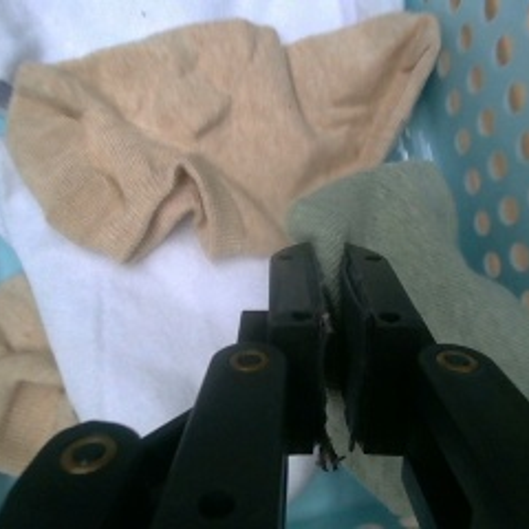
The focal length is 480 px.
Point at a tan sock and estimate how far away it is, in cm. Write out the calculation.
Position in the image: (201, 122)
Edge pixels: (10, 147), (398, 131)
Apparent span = sqrt((398 - 10)^2 + (147 - 131)^2) = 388 px
Physical span ≈ 13.0 cm
Distance = focal length * physical span / apparent span = 480 * 13.0 / 388 = 16.1 cm
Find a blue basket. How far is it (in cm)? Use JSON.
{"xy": [525, 126], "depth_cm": 13.6}
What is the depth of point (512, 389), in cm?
6.5
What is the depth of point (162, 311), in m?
0.156
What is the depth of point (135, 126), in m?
0.162
